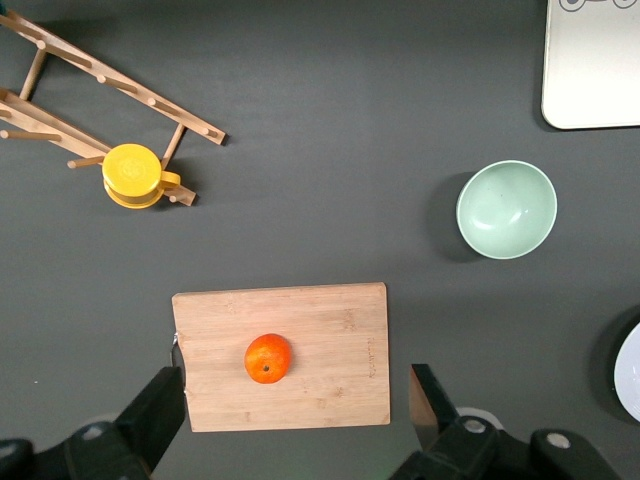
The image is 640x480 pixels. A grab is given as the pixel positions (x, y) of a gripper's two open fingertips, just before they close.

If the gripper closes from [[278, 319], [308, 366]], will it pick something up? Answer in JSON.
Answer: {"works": false, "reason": "misses"}

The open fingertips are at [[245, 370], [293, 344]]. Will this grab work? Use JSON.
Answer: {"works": true}

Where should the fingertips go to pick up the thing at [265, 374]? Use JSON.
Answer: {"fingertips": [[241, 347], [297, 365]]}

